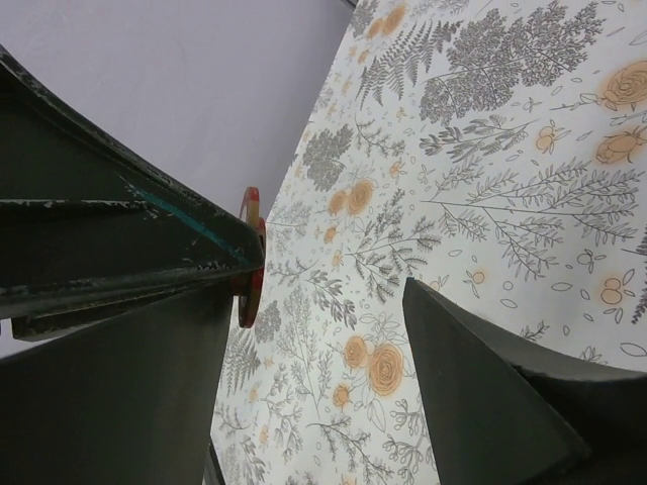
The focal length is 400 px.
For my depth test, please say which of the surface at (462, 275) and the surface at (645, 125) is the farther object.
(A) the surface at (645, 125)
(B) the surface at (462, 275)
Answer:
B
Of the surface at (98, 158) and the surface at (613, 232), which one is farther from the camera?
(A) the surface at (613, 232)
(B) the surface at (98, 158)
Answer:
A
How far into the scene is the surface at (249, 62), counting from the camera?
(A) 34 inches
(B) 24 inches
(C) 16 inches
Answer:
B
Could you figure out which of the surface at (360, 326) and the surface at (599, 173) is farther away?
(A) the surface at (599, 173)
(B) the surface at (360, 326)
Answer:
B
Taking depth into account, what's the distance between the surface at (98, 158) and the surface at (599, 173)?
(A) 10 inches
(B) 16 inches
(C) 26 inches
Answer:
A
